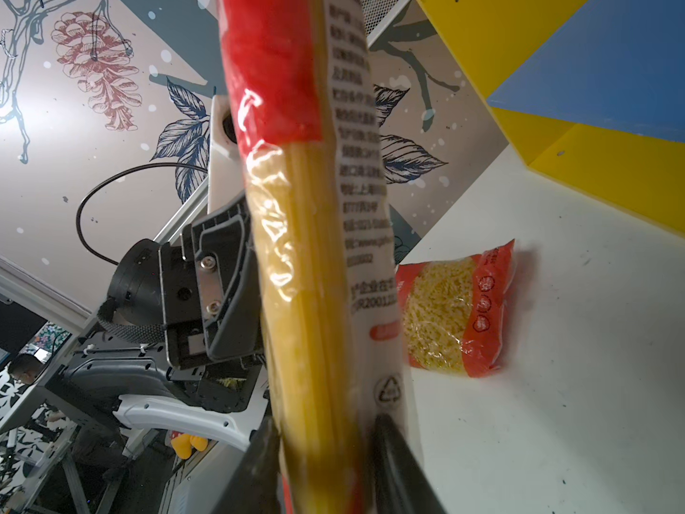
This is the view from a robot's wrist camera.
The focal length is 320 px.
depth reading for the point at (x=316, y=499) - 8 centimeters
camera-to-point at (x=399, y=472) distance - 7 centimeters
distance from the point at (x=399, y=472) to the point at (x=287, y=72) - 9 centimeters
the point at (x=469, y=407) camera depth - 39 centimeters
depth at the point at (x=622, y=98) - 30 centimeters
depth at the point at (x=294, y=165) - 7 centimeters
distance camera to the point at (x=478, y=129) - 67 centimeters
